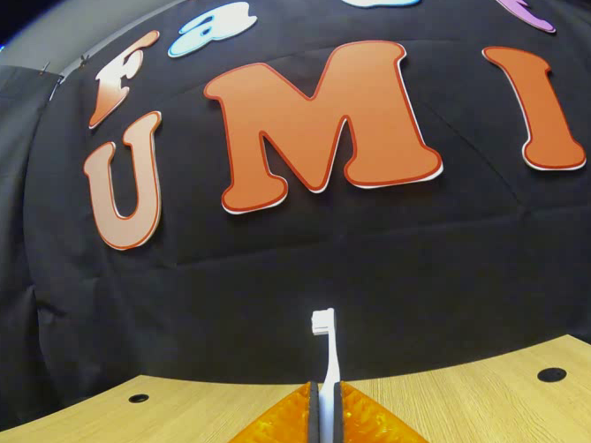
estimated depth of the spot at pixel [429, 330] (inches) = 15.8
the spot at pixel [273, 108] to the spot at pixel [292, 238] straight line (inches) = 10.1
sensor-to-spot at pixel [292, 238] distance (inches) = 18.0
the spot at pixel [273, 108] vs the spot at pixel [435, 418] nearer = spot at pixel [435, 418]
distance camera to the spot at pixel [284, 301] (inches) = 18.4
